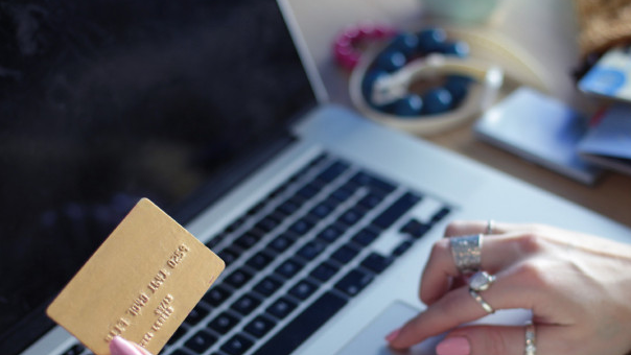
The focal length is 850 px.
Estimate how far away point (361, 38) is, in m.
1.16
